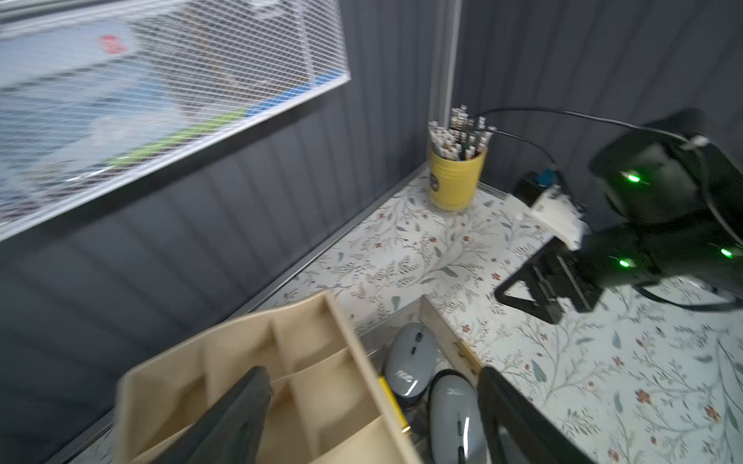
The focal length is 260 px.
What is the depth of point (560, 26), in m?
0.473
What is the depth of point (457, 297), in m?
0.505
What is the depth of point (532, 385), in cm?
40.1
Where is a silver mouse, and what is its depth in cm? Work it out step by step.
Position in the image: (414, 353)
Endpoints: (388, 353), (433, 375)
Size in pixels = √((433 - 388)² + (375 - 353)²) = 50 px
Real size ≈ 6.1 cm
Depth = focal length × real size / size in pixels = 260 × 6.1 / 50 = 31.7 cm
